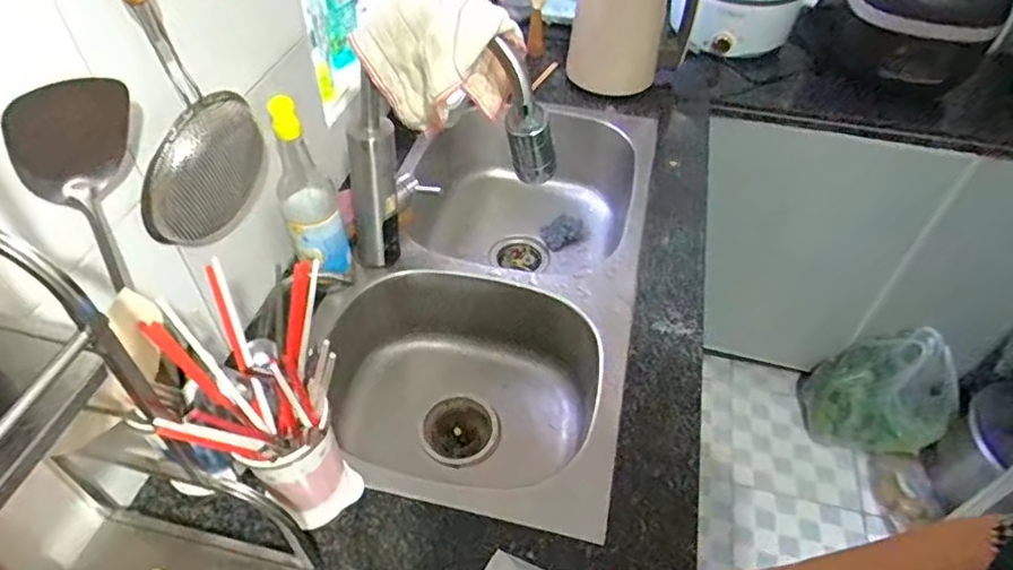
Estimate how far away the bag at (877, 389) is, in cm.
165.6
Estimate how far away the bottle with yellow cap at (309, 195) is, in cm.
76.5
